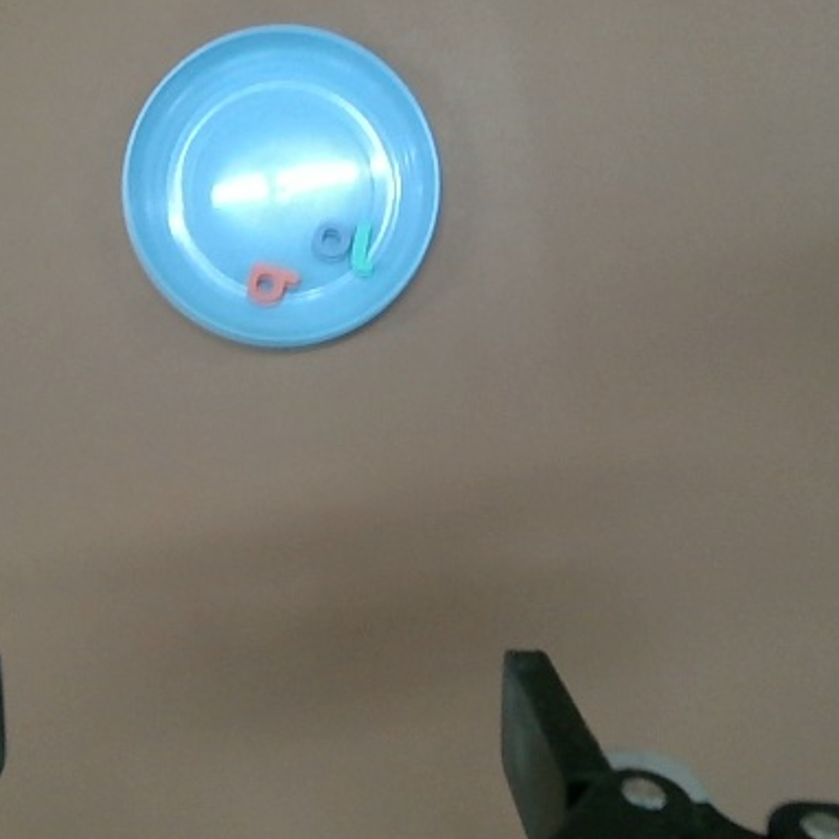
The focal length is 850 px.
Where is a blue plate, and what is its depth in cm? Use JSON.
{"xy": [237, 143], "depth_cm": 54.4}
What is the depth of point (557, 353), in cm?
55.1
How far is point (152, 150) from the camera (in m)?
0.53
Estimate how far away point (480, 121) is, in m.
0.55
